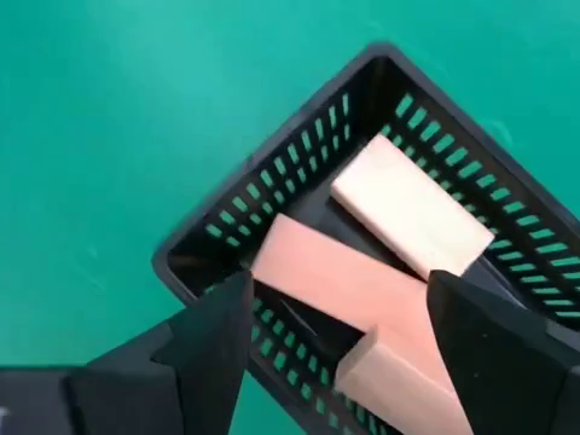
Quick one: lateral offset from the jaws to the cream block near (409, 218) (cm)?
That's 3.2 cm right.

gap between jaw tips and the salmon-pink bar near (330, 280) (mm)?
It measures 51 mm.

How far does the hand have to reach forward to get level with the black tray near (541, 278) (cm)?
About 4.4 cm along the axis.

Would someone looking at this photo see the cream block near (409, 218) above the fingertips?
Yes.

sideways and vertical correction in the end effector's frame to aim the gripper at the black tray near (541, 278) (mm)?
Go 87 mm right and 22 mm down.

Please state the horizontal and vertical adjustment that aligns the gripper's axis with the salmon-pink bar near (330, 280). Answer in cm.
It's 0.2 cm right and 2.4 cm down.

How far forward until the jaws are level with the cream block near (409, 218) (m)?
I'd say 0.047 m.

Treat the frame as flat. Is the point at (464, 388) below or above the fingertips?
The point at (464, 388) appears below the fingertips in the frame.

